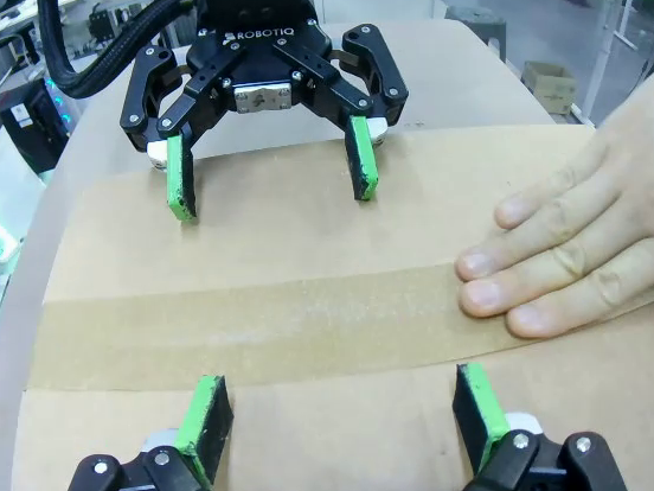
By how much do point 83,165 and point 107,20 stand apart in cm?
153.7

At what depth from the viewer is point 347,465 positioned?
0.12m

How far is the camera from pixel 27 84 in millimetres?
1481

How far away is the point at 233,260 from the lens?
0.649 ft

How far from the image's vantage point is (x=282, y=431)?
137 millimetres

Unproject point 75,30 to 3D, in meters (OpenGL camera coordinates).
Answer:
(-1.157, 1.003, -1.576)

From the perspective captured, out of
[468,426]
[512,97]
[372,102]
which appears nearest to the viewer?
[468,426]

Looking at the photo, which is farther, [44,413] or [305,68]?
[305,68]

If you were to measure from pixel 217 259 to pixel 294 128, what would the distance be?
0.907 feet

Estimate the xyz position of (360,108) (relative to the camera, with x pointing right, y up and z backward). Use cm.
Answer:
(1.7, 6.9, -21.0)

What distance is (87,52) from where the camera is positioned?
166.8cm

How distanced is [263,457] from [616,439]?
4.92 inches

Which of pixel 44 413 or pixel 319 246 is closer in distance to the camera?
pixel 44 413

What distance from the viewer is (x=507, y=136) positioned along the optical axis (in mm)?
251

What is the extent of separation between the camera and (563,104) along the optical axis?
1.87 m

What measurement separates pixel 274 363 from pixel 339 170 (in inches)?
4.58

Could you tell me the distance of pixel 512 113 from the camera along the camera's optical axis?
44.7cm

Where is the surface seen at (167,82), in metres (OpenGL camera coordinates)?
(-0.093, 0.096, -0.228)

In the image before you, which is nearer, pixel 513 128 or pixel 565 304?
pixel 565 304

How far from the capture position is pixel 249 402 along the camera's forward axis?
150 millimetres

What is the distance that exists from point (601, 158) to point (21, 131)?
1968 mm

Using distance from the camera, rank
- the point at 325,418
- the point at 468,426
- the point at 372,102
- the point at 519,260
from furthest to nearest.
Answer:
the point at 372,102
the point at 519,260
the point at 325,418
the point at 468,426

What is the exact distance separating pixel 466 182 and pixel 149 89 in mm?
181
